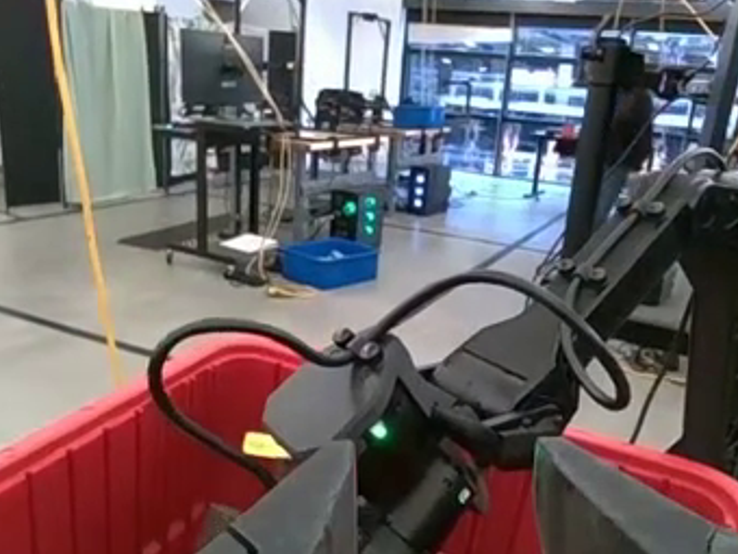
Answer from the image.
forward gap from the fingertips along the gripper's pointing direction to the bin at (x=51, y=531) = 27cm
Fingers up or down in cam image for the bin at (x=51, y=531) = Down
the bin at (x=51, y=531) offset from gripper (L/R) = Left by 22cm
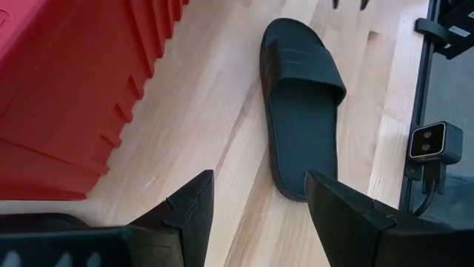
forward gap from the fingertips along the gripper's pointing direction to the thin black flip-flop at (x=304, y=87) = 21cm
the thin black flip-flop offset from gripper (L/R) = Right by 7cm
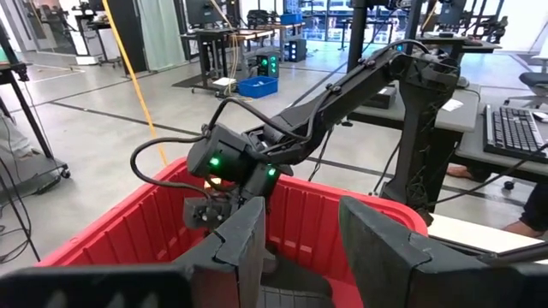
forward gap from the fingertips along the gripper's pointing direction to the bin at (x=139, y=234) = 28cm
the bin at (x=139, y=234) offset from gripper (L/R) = Left by 23cm
